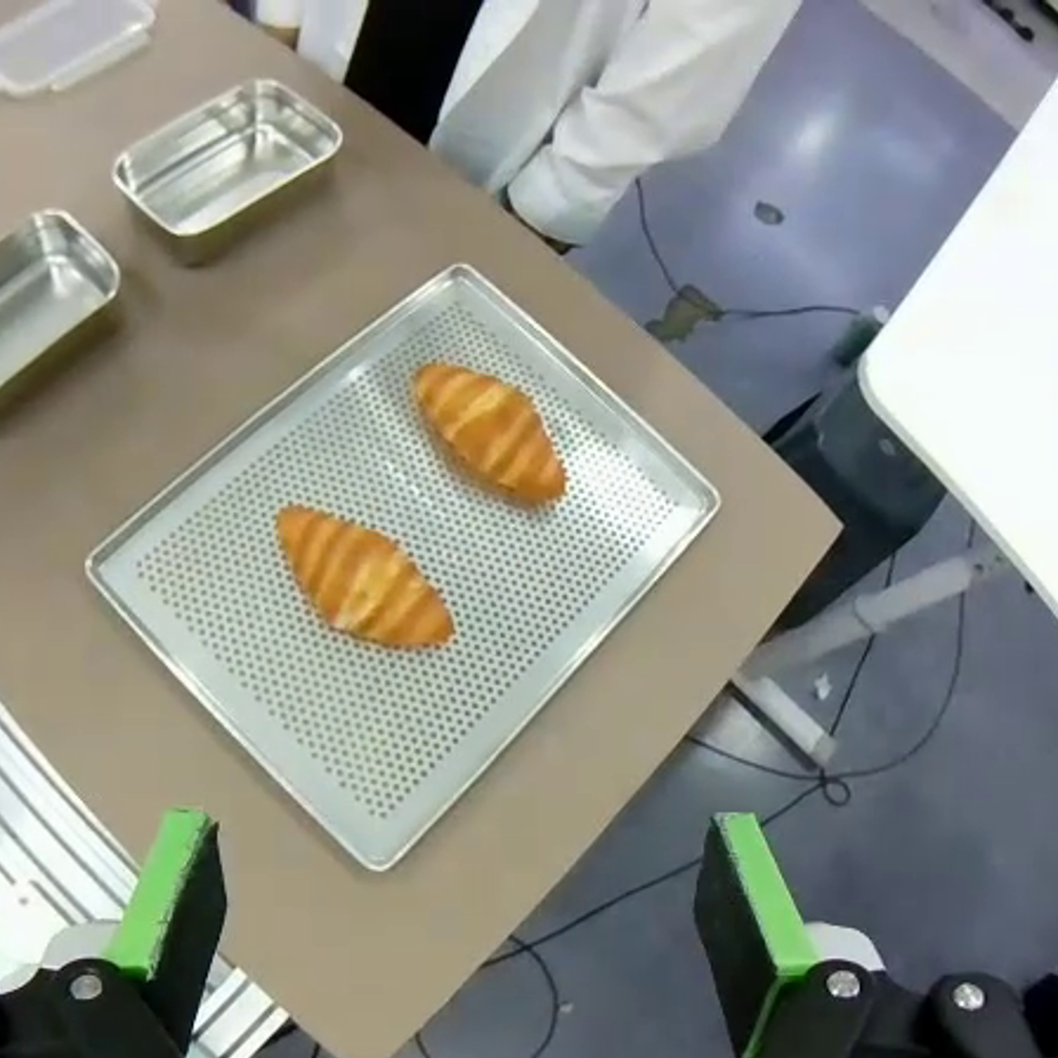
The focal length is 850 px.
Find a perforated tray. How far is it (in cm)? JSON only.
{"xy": [376, 733], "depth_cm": 59.1}
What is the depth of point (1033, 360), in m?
0.841
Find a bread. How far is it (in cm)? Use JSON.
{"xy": [355, 577], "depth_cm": 57.3}
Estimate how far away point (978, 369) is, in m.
0.812
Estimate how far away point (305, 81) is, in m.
0.755
